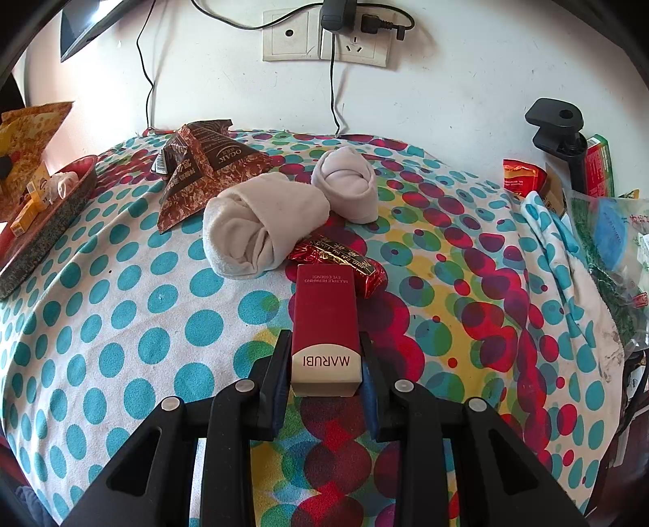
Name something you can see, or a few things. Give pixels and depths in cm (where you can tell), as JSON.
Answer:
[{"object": "dotted cloth", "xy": [121, 307], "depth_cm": 13.5}, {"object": "black clamp", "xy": [559, 133]}, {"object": "red foil packet", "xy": [344, 260], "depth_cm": 14.0}, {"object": "brown snack bag", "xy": [203, 171], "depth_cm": 18.5}, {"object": "red MARUBI box", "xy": [327, 323], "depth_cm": 10.7}]

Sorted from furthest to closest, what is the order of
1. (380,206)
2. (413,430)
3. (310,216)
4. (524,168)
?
(524,168) > (380,206) > (310,216) > (413,430)

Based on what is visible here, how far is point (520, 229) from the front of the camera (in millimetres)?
214

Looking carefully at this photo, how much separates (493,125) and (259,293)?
0.35m

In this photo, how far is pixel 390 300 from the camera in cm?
15.2

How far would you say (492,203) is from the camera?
24.2 centimetres

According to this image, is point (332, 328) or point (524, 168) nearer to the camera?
point (332, 328)

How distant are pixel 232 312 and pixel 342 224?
10.9 cm

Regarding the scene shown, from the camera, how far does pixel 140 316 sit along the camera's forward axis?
0.13m

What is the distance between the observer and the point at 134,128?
37.7 centimetres

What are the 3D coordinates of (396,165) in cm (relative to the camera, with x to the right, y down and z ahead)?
(8.8, -13.4, 27.4)

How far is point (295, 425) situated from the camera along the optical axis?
0.338ft

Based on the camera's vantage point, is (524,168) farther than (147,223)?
Yes

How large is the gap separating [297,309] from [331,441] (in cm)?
6.6

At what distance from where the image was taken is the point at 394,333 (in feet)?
0.45

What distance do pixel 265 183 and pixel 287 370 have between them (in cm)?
10.5

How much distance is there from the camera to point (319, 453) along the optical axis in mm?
95

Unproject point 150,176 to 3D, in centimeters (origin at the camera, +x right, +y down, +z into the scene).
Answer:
(-22.9, -13.1, 25.2)
